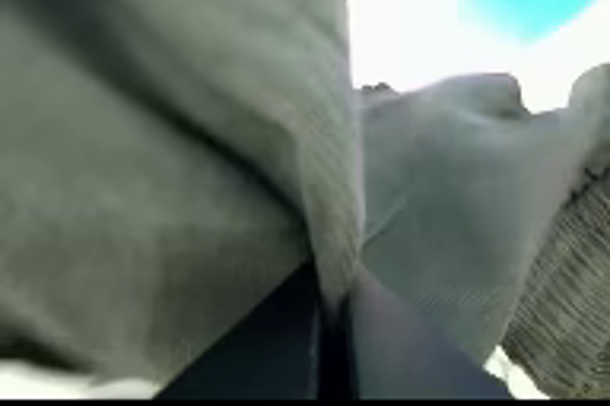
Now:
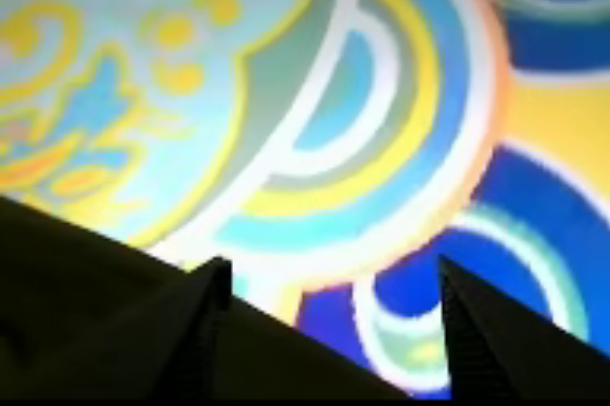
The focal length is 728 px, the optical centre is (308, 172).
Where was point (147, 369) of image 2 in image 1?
on the gripper
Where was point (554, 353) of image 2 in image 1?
on the gripper
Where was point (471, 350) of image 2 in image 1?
on the gripper
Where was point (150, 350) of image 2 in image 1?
on the gripper
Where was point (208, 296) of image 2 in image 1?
on the gripper
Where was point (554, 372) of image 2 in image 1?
on the gripper
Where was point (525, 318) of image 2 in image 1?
on the gripper
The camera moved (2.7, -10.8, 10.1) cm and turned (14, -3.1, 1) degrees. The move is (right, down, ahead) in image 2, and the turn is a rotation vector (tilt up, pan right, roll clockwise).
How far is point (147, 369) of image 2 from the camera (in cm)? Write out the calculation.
In image 1: it moves with the camera, so can't triangulate
Depth ≈ 11.4 cm
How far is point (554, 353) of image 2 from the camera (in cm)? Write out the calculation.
In image 1: it moves with the camera, so can't triangulate
Depth ≈ 11.6 cm
